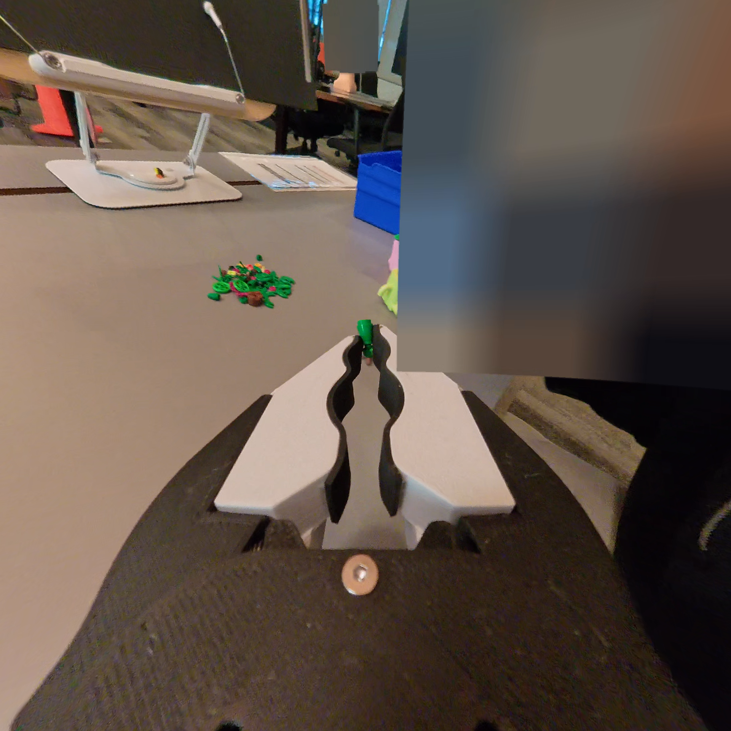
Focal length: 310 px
camera range to the surface at (356, 340): 4.8 in.
depth at the grey counter @ (118, 356): 9.8 in.
how much farther the blue bin @ (377, 190) is than the surface at (192, 72): 7.1 in.
the white stand @ (142, 185) camera depth: 18.0 in.
the surface at (386, 213) depth: 22.8 in.
